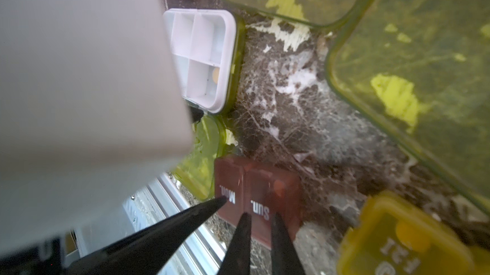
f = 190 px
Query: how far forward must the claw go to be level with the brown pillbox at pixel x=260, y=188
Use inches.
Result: 0.6
